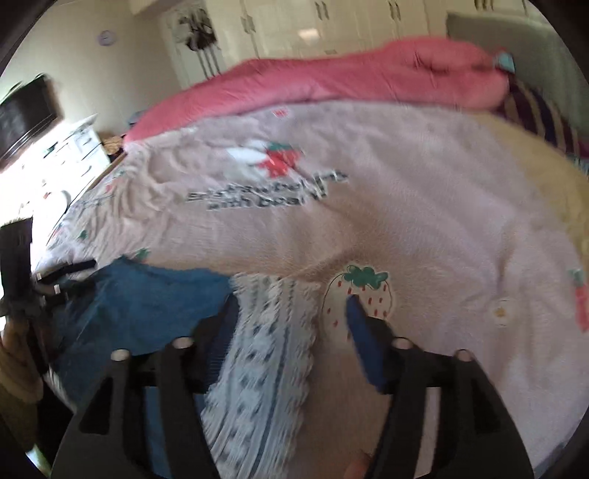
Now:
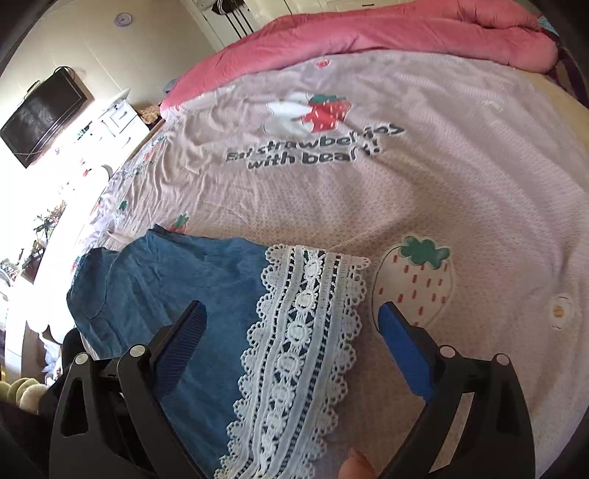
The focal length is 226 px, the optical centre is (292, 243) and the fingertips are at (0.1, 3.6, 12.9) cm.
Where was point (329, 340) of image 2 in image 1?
[289, 349]
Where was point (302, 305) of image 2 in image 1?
[264, 321]
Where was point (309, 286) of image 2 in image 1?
[270, 305]
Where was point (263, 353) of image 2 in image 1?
[229, 365]
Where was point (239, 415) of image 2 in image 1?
[207, 423]
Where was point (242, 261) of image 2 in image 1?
[207, 288]
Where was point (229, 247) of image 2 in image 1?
[193, 277]
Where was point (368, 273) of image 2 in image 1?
[319, 294]
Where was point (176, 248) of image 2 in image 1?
[143, 276]
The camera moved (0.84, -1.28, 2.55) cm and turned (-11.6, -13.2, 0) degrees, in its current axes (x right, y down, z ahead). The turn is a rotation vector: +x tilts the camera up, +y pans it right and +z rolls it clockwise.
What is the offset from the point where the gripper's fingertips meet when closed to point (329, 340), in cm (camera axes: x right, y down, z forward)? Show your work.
In image 1: (289, 349)
Lens distortion: small
Without the rotation = (289, 349) rotated by (11.6, 13.2, 0) degrees = (340, 299)
Disparity in y = 299 - 340 = -41 px
Pixels from centre = 299 - 243 = 56 px
Depth = (focal length × move down - pixels from centre × move ahead) / disparity = (226 × (-1.28) - 56 × 2.55) / (-41) = (-289.28 - 142.8) / (-41) = -432.08 / (-41) = 10.5 cm
Right of the camera ≈ 1.9 cm
Down from the camera ≈ 4.9 cm
From the fingertips = (right, down, depth) - fingertips = (1.9, 4.9, 10.5) - (0.1, 3.6, 12.9) = (1.8, 1.3, -2.4) cm
Would closing now pinch that exact spot? maybe
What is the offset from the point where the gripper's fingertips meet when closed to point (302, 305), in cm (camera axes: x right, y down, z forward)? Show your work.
In image 1: (264, 321)
Lens distortion: too large to triangulate
Estimated depth ≈ 12.5 cm
Right of the camera = (x - centre x) × depth / focal length = (302 - 292) × 12.5 / 226 = 0.6 cm
Down from the camera = (y - centre y) × depth / focal length = (305 - 243) × 12.5 / 226 = 3.4 cm
From the fingertips = (right, down, depth) - fingertips = (0.6, 3.4, 12.5) - (0.1, 3.6, 12.9) = (0.5, -0.2, -0.4) cm
Would closing now pinch that exact spot? yes
